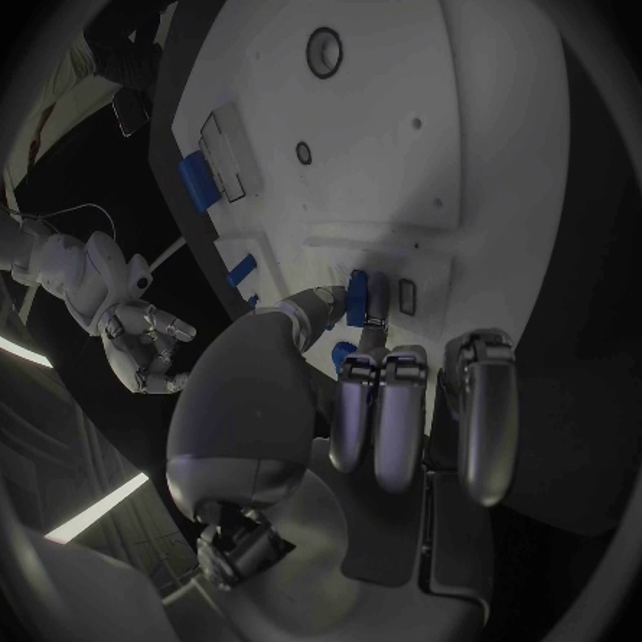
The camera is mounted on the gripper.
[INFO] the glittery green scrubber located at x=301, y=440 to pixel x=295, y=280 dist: not found
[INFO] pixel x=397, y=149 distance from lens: 3in
